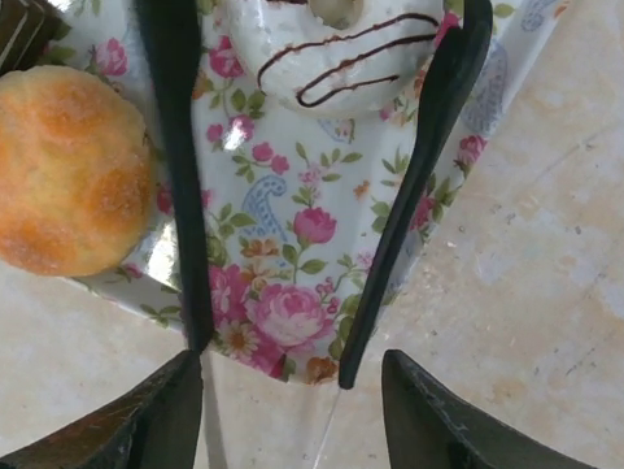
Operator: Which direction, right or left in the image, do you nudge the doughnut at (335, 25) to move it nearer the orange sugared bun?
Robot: left
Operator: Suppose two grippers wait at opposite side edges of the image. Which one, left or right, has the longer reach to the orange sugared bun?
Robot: right
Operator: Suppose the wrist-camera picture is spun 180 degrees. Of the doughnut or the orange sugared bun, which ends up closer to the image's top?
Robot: the orange sugared bun
